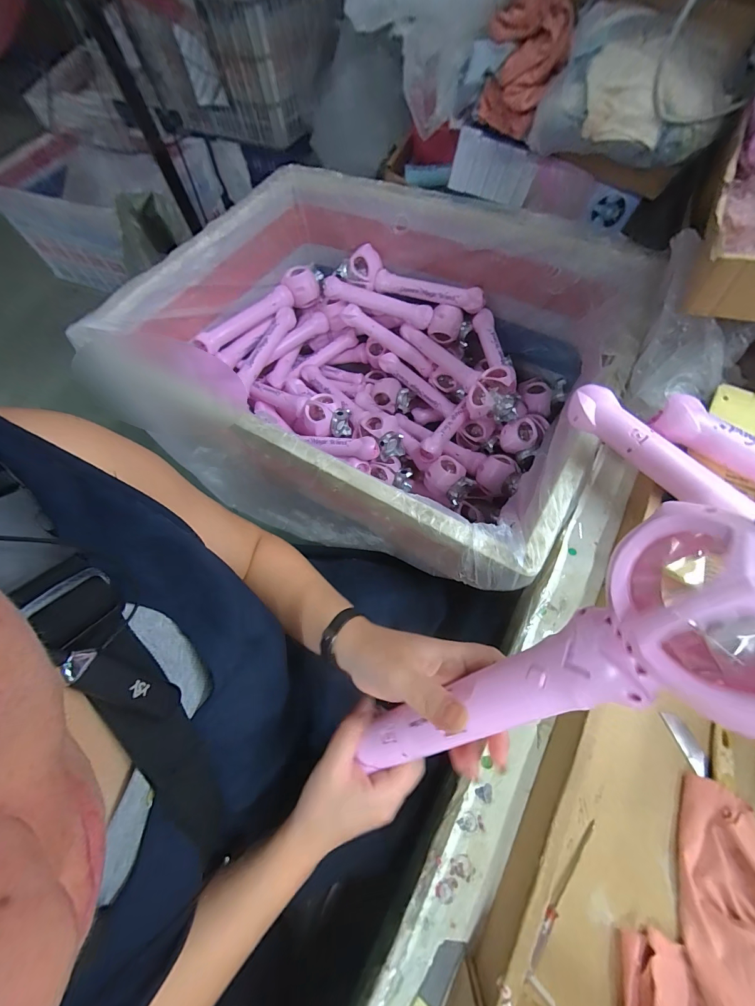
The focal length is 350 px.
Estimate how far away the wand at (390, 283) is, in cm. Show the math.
Endpoints: (349, 257), (480, 310)
True size ≈ 32.4 cm
Size in pixels = sqrt((480 - 349)^2 + (310 - 257)^2) = 141 px
Distance = focal length * true size / size in pixels = 350 * 32.4 / 141 = 80.4 cm
